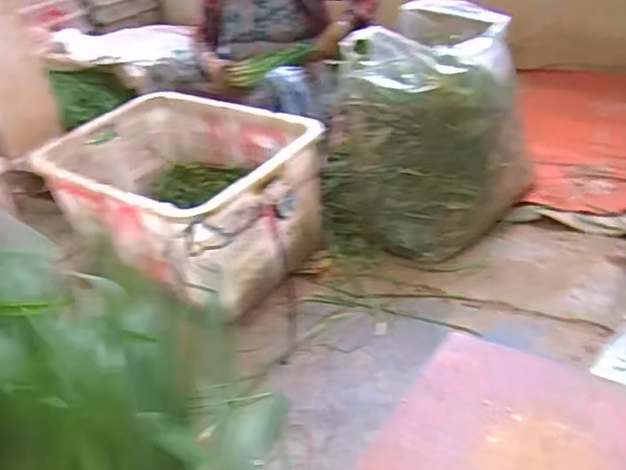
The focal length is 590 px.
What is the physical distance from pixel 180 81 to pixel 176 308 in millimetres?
800

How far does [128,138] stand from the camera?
1.769 metres

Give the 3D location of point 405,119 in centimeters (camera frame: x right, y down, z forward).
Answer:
(22.2, -27.7, 140.8)

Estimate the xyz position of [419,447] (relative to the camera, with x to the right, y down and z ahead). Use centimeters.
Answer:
(13.5, 26.9, 73.9)

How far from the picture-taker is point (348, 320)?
136.2 cm

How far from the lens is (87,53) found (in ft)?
7.990

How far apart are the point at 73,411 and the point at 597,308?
4.061ft

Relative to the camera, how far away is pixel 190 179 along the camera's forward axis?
1.758m

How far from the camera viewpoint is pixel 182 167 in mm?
1838

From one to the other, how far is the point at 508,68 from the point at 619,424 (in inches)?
40.59

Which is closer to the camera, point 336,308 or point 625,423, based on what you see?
point 625,423

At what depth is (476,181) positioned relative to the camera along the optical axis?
1470 millimetres

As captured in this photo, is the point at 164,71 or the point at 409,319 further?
the point at 164,71

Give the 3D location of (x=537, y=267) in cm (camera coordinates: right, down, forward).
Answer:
(51.9, 7.4, 135.7)

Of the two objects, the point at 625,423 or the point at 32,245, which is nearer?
the point at 625,423

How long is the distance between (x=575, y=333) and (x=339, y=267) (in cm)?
59.2

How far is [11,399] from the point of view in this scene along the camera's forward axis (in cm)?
27.5

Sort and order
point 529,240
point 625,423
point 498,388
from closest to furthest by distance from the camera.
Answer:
point 625,423, point 498,388, point 529,240

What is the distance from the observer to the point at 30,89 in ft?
6.885

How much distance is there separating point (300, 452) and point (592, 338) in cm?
64.9

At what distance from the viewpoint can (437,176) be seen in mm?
1456

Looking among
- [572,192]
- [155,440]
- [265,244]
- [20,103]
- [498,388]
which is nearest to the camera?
[155,440]

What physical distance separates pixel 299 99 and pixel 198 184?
15.10 inches
